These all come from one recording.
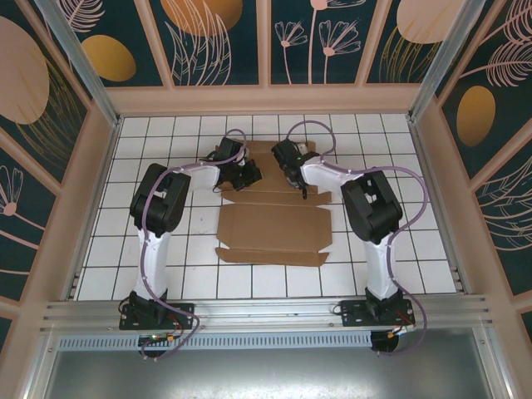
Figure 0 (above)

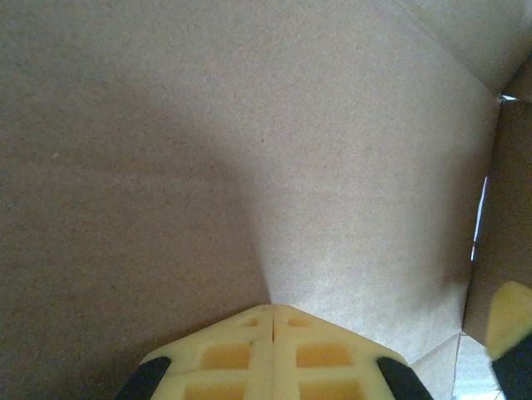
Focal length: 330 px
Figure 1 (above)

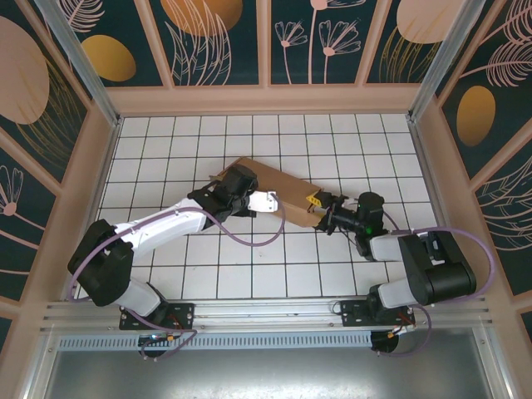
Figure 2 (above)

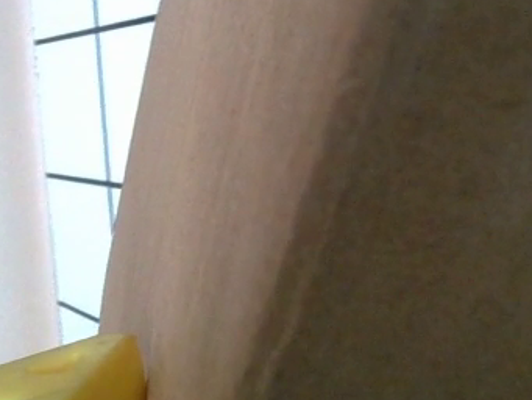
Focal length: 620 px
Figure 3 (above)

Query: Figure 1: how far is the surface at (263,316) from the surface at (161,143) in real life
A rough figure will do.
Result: Roughly 0.05 m.
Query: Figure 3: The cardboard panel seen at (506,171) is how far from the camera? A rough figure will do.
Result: 0.05 m from the camera.
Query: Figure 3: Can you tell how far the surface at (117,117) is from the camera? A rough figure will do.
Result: Estimated at 0.40 m.
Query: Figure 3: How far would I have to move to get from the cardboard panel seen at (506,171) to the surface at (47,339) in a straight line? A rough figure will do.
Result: The distance is about 0.55 m.
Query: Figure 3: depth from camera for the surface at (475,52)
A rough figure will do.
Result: I'd say 0.04 m.
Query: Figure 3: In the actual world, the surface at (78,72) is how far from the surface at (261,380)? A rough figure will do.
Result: Just about 0.40 m.
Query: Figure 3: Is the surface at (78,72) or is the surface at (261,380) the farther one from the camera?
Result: My answer is the surface at (78,72).
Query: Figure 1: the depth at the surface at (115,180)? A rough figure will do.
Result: 0.06 m.
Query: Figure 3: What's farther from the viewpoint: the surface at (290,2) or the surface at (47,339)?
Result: The surface at (47,339) is further.
